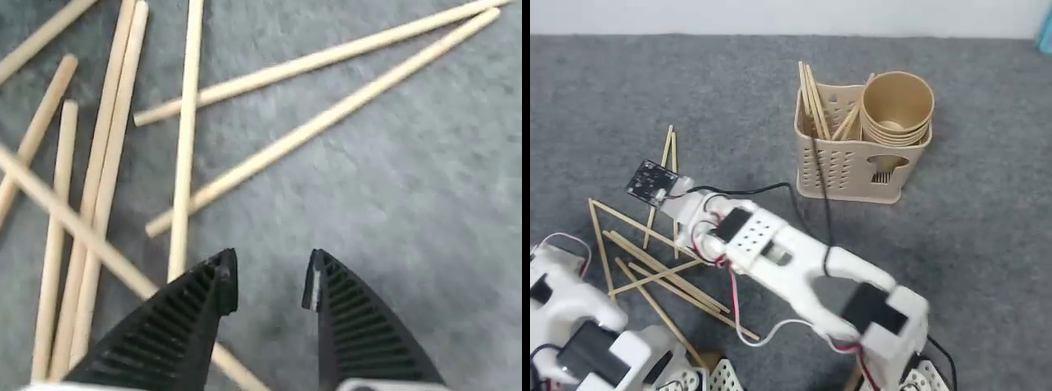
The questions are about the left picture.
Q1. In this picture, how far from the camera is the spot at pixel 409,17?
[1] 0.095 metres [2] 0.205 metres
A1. [2]

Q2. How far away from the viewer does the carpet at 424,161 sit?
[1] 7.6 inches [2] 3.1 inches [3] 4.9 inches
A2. [1]

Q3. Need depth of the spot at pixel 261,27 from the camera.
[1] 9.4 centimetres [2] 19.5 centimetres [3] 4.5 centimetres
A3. [2]

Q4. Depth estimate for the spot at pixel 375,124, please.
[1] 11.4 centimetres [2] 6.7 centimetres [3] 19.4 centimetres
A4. [3]

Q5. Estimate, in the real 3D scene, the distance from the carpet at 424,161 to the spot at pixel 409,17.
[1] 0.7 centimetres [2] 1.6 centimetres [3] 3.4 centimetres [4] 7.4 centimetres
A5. [4]

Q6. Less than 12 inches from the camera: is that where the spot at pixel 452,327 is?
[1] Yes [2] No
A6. [1]

